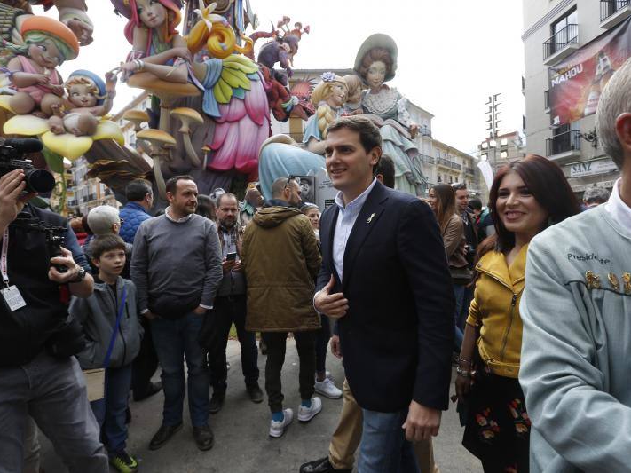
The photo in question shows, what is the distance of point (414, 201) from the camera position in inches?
64.7

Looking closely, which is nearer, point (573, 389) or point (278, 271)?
point (573, 389)

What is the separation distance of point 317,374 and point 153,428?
1.61 m

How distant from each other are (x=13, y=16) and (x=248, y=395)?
1400 cm

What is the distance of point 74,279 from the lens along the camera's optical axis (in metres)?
1.83

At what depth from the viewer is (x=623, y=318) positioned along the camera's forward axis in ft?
2.63

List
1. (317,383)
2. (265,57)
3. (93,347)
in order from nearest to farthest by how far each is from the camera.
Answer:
1. (93,347)
2. (317,383)
3. (265,57)

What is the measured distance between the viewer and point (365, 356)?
5.68 feet

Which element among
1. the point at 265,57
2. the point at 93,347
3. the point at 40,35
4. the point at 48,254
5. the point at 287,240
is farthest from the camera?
the point at 265,57

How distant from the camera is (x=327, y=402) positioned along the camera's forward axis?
11.6 ft

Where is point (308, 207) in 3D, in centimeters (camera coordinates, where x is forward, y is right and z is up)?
(471, -9, 38)

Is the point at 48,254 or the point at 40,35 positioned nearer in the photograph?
the point at 48,254

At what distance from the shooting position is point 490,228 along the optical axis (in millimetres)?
4667

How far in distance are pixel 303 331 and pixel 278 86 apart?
14293mm

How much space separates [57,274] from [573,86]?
60.1ft

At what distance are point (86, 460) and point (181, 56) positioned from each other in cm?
1214

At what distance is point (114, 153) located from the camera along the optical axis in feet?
43.4

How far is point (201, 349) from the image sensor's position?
3061 millimetres

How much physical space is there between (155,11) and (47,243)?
12005mm

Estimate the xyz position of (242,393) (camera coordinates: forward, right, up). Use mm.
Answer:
(3808, -760, -1640)

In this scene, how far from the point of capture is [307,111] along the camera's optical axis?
20.5 m

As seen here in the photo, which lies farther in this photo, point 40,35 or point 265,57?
point 265,57

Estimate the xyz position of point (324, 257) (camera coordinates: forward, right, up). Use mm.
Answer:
(2104, 51, -123)
